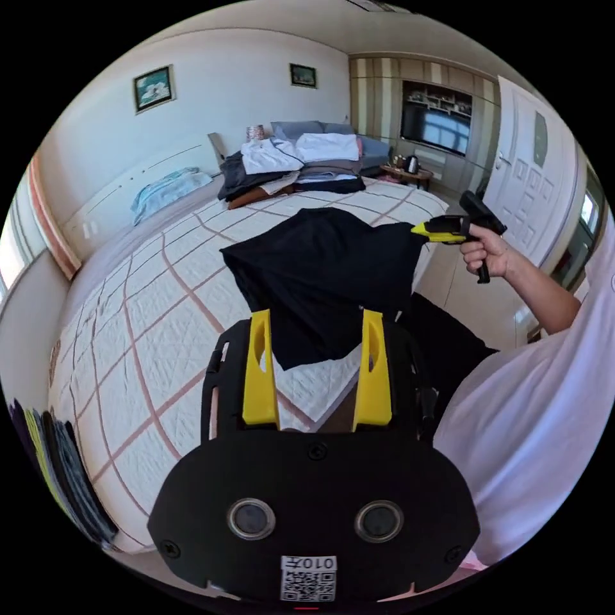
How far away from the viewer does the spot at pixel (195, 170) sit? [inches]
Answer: Around 50 in.
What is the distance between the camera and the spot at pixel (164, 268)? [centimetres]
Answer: It's roughly 45 cm from the lens.
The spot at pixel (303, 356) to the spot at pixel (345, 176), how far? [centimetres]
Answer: Approximately 75 cm.
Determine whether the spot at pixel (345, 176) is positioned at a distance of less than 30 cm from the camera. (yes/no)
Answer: no
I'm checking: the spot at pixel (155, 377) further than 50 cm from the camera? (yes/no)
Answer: no
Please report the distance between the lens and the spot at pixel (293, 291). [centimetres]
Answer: Somewhere near 31 cm.
